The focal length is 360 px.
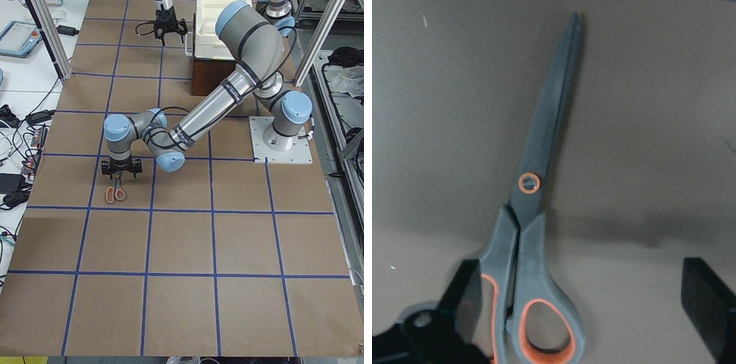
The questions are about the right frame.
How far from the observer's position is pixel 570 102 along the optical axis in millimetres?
173

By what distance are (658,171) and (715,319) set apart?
81 millimetres

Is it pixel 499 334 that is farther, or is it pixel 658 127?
pixel 499 334

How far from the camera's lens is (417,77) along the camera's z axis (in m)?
0.177

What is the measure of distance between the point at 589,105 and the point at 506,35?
0.051 meters

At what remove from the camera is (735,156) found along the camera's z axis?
171mm

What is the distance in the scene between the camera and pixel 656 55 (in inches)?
6.47

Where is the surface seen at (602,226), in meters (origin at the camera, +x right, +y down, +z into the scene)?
(0.026, 0.023, 0.185)

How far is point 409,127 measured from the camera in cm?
18.3

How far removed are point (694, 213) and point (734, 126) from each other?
0.046m

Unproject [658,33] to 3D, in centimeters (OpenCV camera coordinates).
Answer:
(4.8, -6.8, 16.2)

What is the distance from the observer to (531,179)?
177 mm

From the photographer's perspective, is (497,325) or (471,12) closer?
(471,12)

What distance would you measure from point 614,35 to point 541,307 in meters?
0.145

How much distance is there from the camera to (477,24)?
16.9 centimetres

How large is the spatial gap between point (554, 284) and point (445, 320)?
9.6 centimetres

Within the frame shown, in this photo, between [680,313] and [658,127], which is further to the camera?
[680,313]

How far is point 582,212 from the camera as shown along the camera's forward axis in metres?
0.184

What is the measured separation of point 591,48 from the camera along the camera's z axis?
0.166 metres

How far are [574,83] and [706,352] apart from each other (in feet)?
0.536

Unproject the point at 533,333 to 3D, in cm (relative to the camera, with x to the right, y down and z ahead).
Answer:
(-1.1, 8.6, 20.1)
